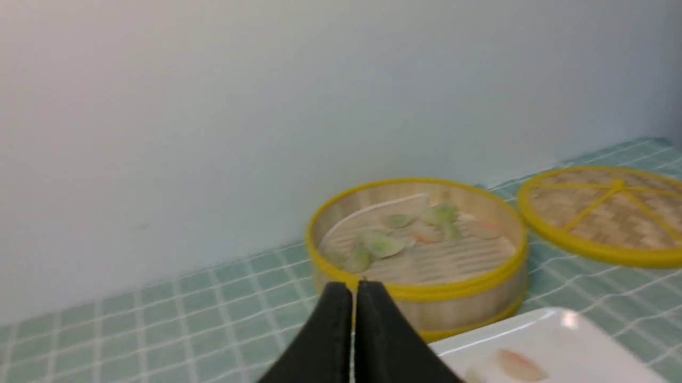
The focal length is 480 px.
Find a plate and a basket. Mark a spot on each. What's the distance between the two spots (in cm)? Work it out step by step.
Plate: at (552, 335), depth ≈ 47.7 cm
Basket: at (472, 294), depth ≈ 47.0 cm
Offset across the image ≈ 9.1 cm
Depth offset = 47.7 - 47.0 = 0.7 cm
Distance = √(offset across the image² + depth offset²) = √(9.1² + 0.7²) = 9.1 cm
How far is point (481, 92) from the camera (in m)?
0.720
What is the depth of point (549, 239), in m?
0.638
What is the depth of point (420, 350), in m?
0.083
